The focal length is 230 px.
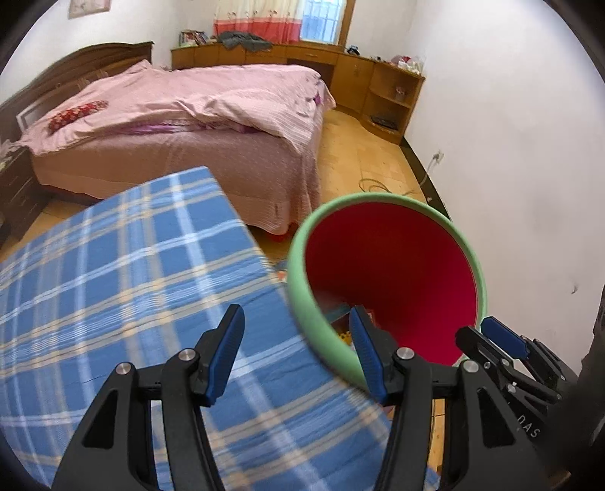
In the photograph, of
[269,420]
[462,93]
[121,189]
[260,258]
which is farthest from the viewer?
[462,93]

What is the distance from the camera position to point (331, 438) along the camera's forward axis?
131 millimetres

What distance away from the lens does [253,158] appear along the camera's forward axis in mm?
677

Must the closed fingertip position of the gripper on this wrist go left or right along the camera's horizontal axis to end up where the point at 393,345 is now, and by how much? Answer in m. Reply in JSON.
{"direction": "right", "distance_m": 0.038}

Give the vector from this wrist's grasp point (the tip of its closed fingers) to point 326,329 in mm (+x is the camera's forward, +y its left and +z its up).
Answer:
(34, -20, -24)

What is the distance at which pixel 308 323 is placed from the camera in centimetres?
17.2

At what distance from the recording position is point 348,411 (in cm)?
14.7

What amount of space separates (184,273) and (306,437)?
7.24 inches

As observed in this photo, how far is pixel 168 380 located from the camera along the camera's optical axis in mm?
59

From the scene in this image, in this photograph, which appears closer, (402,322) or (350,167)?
(402,322)

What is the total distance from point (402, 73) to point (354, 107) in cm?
79.1

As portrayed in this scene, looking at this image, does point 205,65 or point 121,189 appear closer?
point 121,189

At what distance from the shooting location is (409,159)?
181.2 cm

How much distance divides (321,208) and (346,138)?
77.87 inches

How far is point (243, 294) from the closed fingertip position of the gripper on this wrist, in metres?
0.091

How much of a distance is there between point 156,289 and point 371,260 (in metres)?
0.300

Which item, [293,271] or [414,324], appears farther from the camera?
[414,324]

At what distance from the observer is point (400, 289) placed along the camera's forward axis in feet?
1.207

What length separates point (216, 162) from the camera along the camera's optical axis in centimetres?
68.6

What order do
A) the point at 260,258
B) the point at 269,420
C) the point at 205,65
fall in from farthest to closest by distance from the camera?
the point at 205,65
the point at 260,258
the point at 269,420

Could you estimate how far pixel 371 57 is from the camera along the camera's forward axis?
216.9 centimetres

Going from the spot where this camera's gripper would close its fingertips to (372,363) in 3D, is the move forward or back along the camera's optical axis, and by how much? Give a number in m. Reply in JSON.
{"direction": "back", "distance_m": 0.051}

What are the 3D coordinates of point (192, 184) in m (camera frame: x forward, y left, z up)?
(0.302, 0.155, 0.094)

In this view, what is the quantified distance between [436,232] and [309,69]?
1.915 m

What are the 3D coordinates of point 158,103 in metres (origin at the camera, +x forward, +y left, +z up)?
(0.641, 0.544, 0.564)

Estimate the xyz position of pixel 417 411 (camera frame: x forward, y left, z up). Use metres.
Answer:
(0.048, -0.034, -0.047)

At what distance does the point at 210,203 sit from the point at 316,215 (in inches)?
5.51
